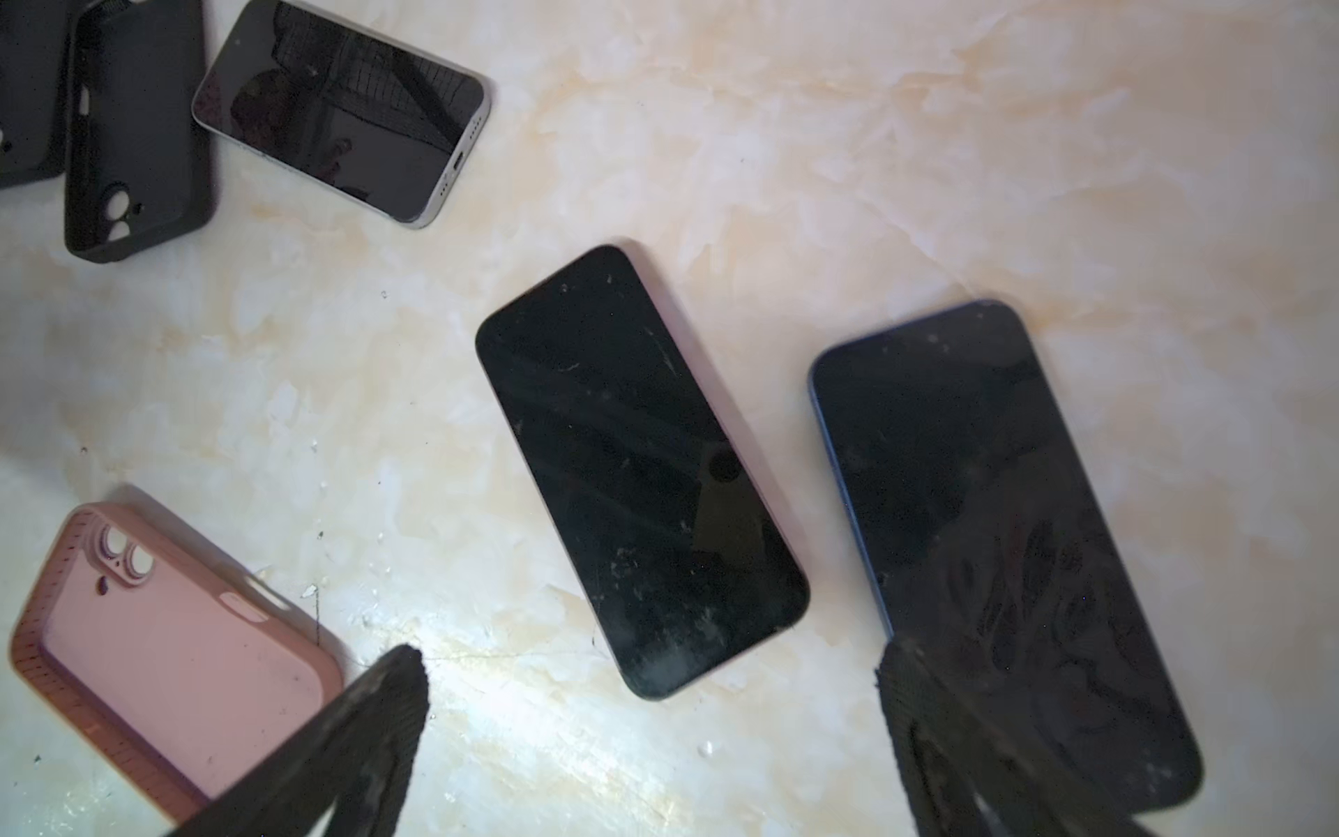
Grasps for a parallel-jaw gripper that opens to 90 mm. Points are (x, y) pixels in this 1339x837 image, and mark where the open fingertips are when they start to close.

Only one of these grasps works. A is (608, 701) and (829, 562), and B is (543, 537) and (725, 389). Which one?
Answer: B

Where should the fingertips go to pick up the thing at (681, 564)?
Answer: [[529, 520], [733, 394]]

